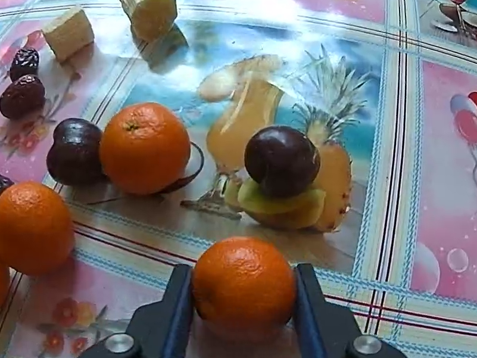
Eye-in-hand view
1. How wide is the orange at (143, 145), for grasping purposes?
~1.4 in
